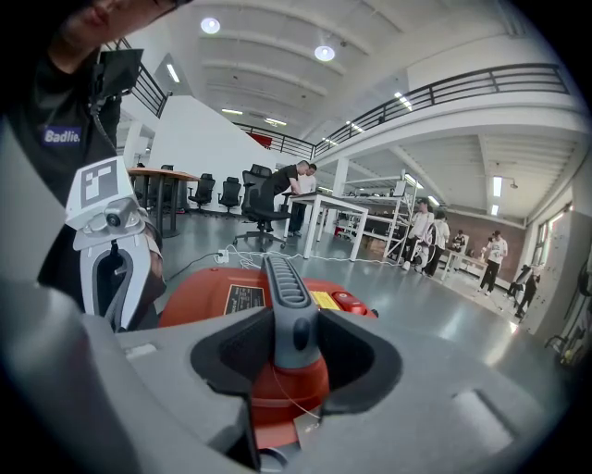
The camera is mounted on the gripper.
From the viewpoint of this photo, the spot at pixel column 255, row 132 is 190 in away.
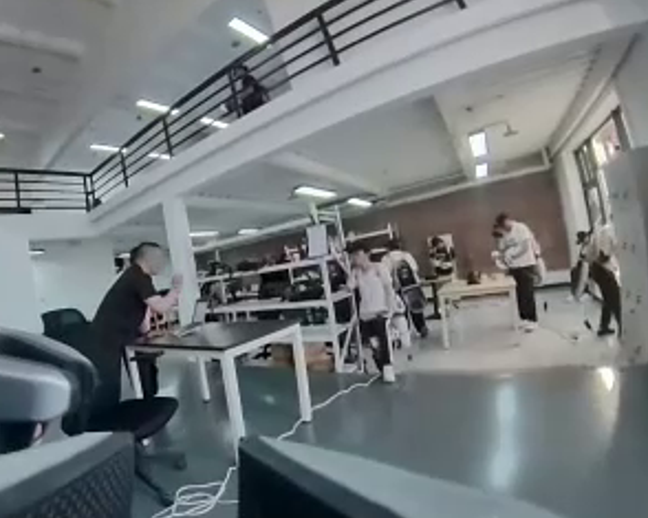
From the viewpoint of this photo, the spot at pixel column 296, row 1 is 130 in away.
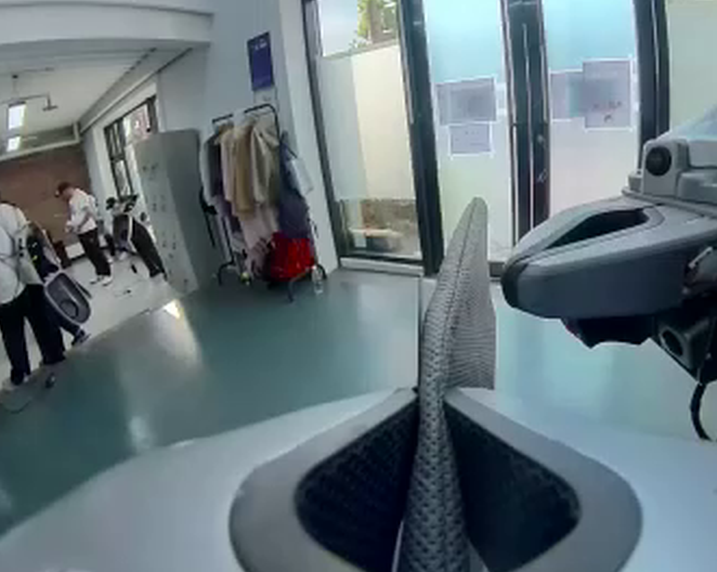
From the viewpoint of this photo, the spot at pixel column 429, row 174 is 88 in away.
